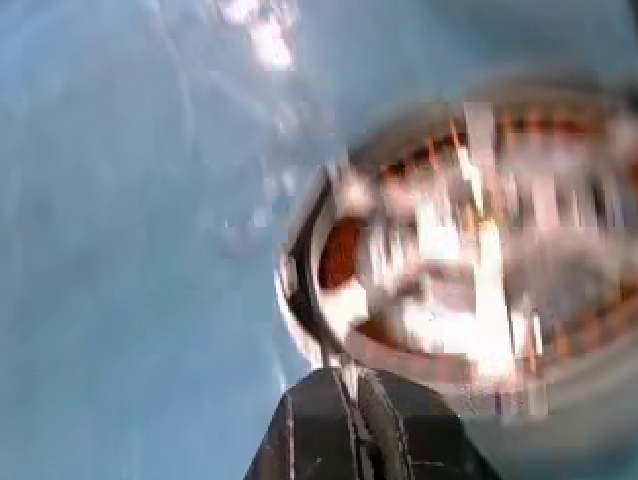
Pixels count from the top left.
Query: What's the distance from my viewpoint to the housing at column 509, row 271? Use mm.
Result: It's 157 millimetres away.
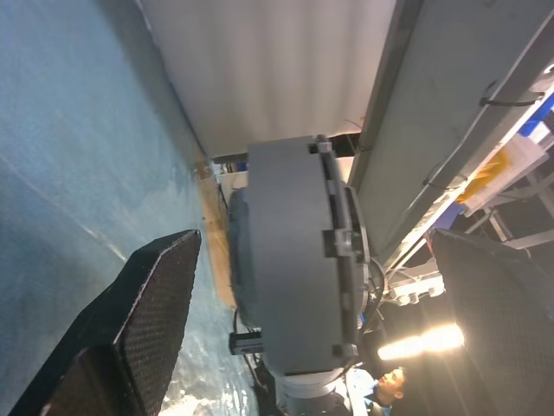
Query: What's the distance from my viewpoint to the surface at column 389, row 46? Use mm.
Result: It's 615 millimetres away.
